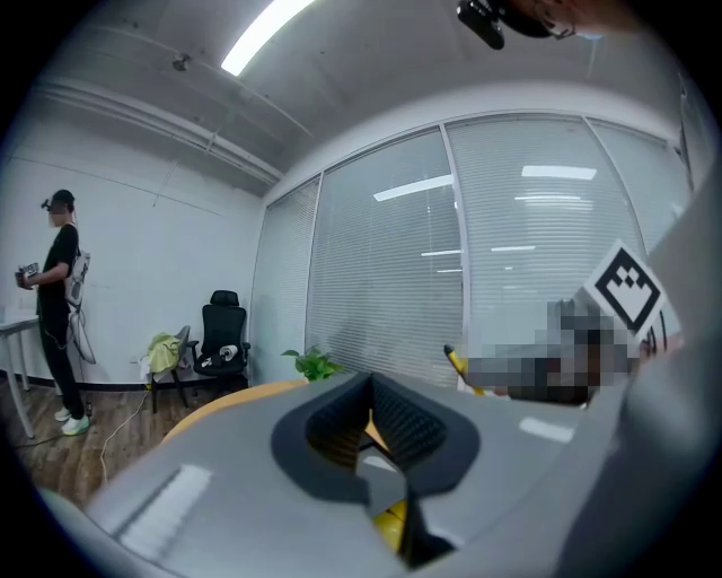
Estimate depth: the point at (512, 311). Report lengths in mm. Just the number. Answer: 610
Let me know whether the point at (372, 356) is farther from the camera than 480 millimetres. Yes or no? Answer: yes
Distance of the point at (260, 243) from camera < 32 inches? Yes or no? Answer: no
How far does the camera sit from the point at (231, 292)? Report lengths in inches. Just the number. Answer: 69.2
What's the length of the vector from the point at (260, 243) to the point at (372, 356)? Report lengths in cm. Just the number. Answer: 195.1
